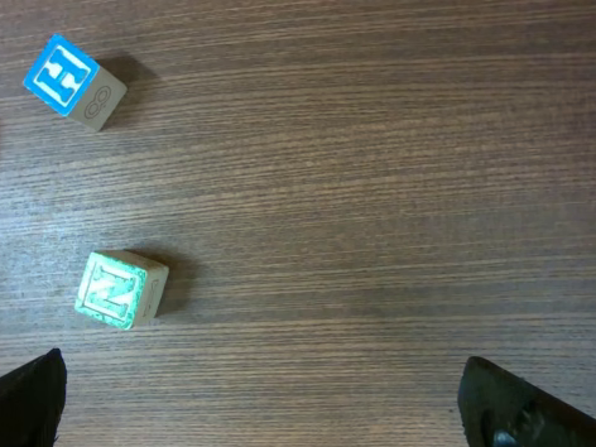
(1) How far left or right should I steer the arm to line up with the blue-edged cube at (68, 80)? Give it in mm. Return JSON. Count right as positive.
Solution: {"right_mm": -92}
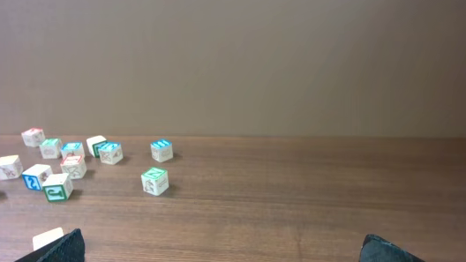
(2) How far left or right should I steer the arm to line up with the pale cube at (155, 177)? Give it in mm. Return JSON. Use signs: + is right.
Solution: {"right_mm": -101}
